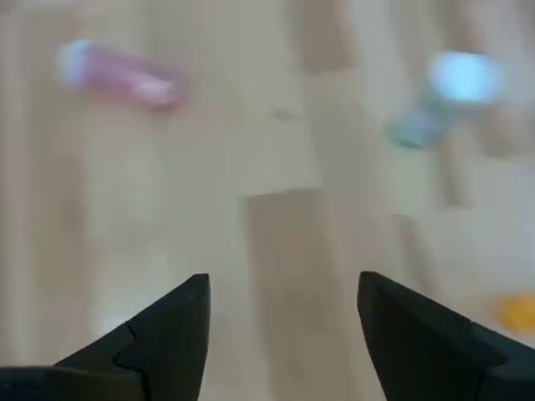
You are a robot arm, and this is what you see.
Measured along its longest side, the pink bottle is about 8 cm.
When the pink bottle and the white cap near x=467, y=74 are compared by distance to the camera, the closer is the white cap.
